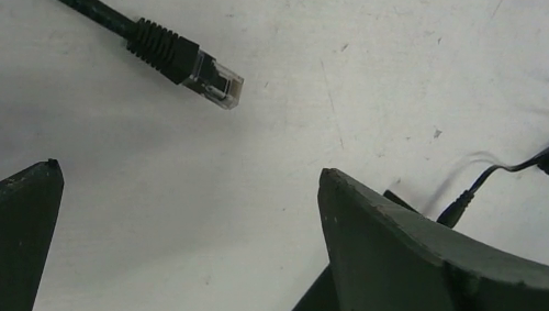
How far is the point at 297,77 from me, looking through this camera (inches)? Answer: It's about 8 inches away.
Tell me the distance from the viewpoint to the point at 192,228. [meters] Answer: The depth is 0.20 meters.
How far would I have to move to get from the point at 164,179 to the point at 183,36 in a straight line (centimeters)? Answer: Looks like 6 centimeters.
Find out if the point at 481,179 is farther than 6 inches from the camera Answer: yes
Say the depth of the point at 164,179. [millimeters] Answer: 184 millimeters, roughly.
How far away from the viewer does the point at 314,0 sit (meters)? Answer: 0.18 meters.
